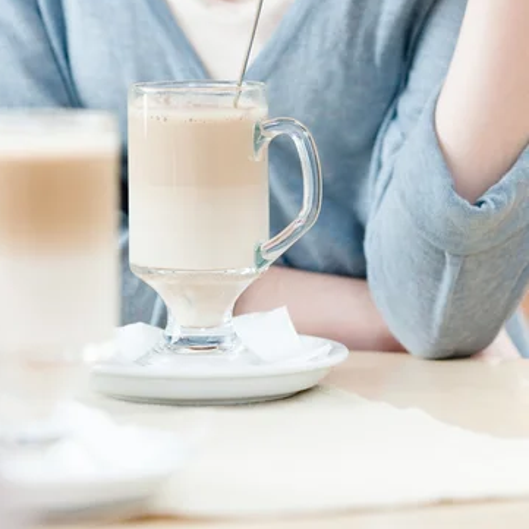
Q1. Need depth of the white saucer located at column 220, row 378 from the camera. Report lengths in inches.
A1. Somewhere near 35.4 in.

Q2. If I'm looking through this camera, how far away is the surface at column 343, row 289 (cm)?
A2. Estimated at 123.7 cm.

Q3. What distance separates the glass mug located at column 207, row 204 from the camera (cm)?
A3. About 95.7 cm from the camera.

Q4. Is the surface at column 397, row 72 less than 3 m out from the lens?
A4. yes

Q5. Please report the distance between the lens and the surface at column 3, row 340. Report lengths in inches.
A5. Approximately 30.5 in.

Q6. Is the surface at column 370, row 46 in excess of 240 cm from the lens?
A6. no

